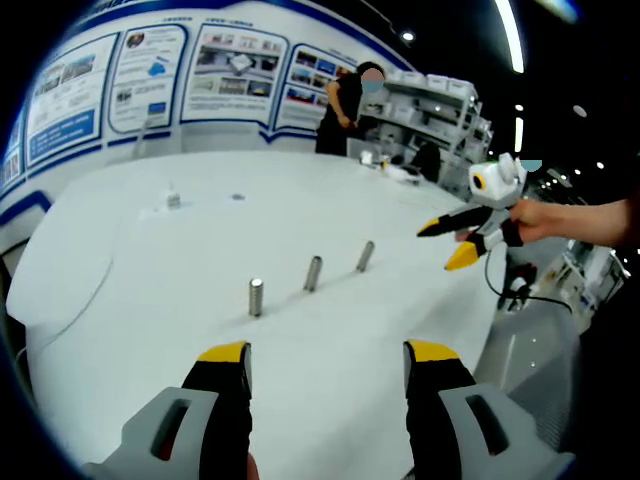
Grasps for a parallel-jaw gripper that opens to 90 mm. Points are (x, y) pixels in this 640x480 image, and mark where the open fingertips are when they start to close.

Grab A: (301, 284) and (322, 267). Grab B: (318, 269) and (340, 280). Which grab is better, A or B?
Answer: A

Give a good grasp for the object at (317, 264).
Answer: [[301, 269], [324, 281]]

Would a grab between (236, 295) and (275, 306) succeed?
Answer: Yes

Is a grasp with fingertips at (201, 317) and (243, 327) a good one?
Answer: No

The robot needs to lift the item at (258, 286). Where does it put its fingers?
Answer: [[235, 292], [278, 309]]

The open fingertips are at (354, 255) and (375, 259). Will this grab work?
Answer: Yes

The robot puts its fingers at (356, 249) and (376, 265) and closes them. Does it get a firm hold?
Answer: Yes

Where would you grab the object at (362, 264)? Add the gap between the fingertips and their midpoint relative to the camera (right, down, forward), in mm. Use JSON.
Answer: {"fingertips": [[354, 255], [375, 259]], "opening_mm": 39, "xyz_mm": [70, 22, 356]}

